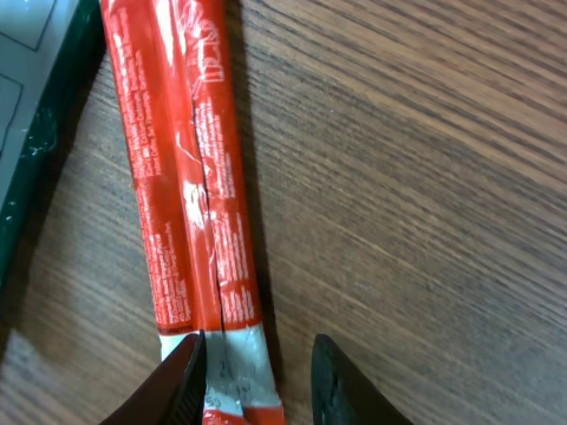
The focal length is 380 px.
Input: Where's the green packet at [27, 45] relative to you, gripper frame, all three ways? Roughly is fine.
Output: To get to the green packet at [27, 45]: 6cm left, 7cm up and 3cm forward.
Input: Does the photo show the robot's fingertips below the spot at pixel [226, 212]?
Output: Yes.
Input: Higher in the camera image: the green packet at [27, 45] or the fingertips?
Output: The green packet at [27, 45] is higher in the camera image.
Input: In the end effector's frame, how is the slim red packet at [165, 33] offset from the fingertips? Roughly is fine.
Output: The TCP reaches the slim red packet at [165, 33] after a tool-frame translation of 2cm left, 7cm up and 3cm forward.
